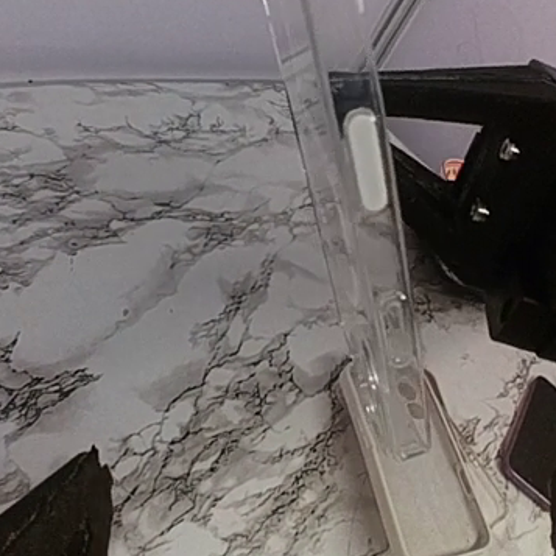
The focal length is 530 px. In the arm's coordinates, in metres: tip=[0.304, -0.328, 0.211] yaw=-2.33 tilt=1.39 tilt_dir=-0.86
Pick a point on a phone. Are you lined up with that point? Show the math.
Phone: pixel (548, 421)
Going straight down, the gripper lands: below the image
Error right in the image: about 0.333 m
Error up in the image: about 0.193 m
Image right, in the arm's axes = (cos(yaw), sin(yaw)) = (cos(-2.33), sin(-2.33)) = (-0.688, -0.725)
Image up, in the arm's axes = (-sin(yaw), cos(yaw)) = (0.725, -0.688)
Move = error right * image right + error up * image up = 0.333 * (-0.688, -0.725) + 0.193 * (0.725, -0.688) = (-0.089, -0.374) m
New position = tip + move = (0.304, -0.328) + (-0.089, -0.374) = (0.215, -0.702) m
Distance to move = sqrt((-0.089)^2 + (-0.374)^2) = 0.384 m
Lined up (within 0.02 m)? 0.384 >= 0.02, so no
